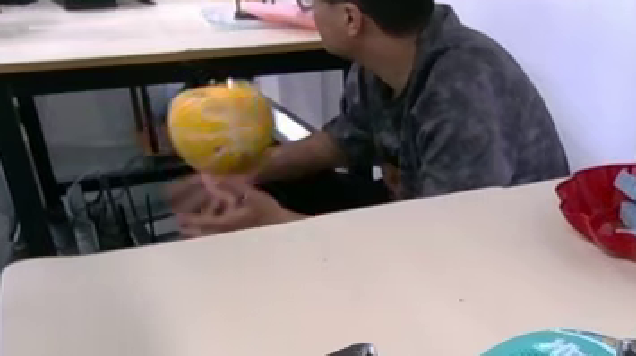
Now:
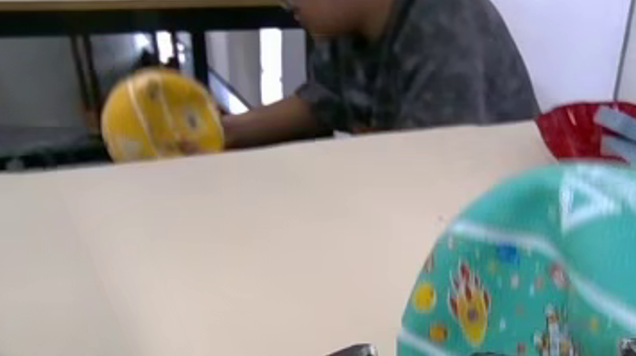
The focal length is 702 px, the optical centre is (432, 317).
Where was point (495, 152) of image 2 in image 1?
[518, 219]
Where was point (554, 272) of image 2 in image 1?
out of view
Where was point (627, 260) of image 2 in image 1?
out of view
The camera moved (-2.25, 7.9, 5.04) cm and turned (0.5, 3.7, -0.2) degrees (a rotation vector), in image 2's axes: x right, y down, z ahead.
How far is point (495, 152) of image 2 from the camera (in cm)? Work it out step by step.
Match in image 1: (518, 219)
Lens distortion: small
Corrected for the turn = (518, 219) rotated by (-0.5, -3.7, 0.2) degrees = (473, 226)
Parallax in y = 226 - 152 = 74 px
Pixels from centre = 226 - 317 = -91 px
Depth = (focal length * move down - pixels from centre * move ahead) / parallax = (702 * 7.9 - (-91) * 5.04) / 74 = (5545.8 - (-458.64)) / 74 = 6004.44 / 74 = 81.1 cm
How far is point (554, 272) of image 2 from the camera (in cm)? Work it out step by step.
Match in image 1: out of view, so can't triangulate
Depth ~ 30.2 cm
